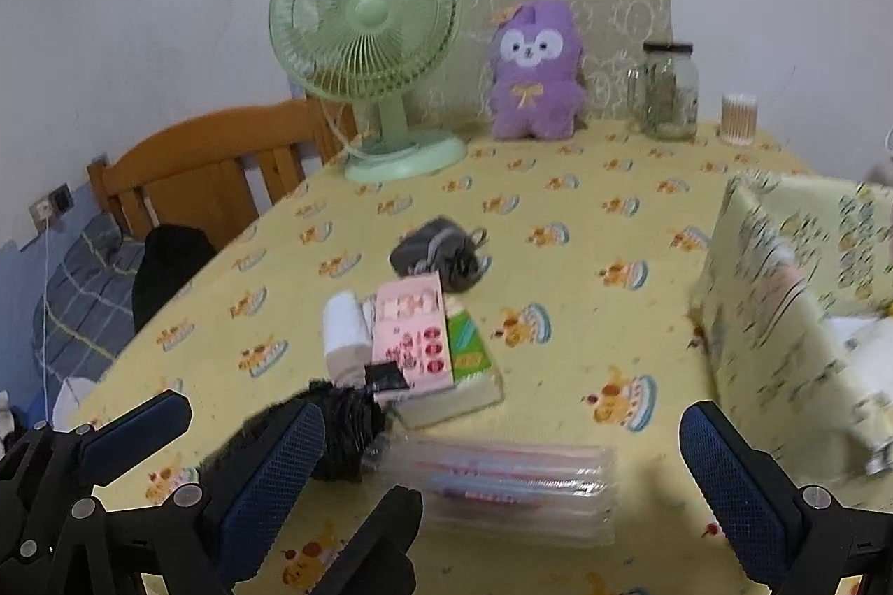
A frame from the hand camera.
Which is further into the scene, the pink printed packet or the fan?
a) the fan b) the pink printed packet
a) the fan
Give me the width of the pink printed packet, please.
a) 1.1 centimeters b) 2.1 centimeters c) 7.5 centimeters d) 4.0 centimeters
d) 4.0 centimeters
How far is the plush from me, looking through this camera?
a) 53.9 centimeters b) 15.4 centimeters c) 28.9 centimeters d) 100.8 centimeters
a) 53.9 centimeters
